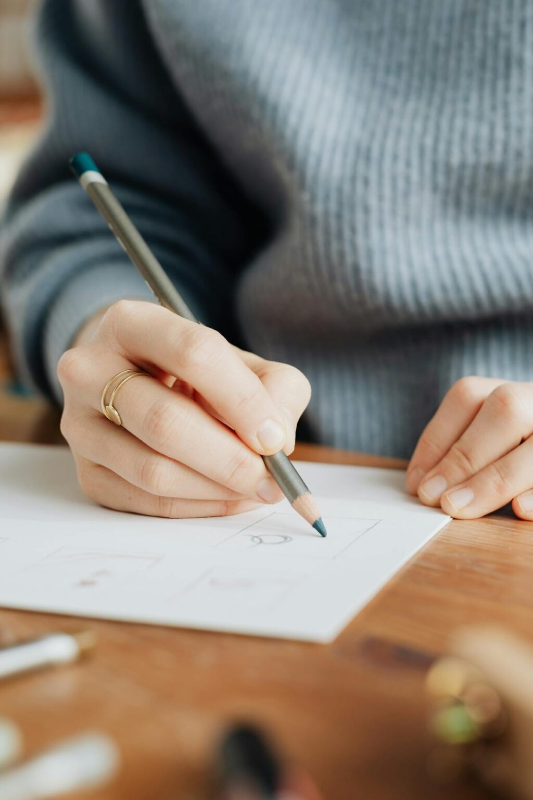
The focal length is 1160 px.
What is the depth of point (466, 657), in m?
0.236
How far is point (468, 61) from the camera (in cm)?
47.8
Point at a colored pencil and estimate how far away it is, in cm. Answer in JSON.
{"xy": [181, 310], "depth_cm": 39.1}
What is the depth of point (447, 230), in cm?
48.3
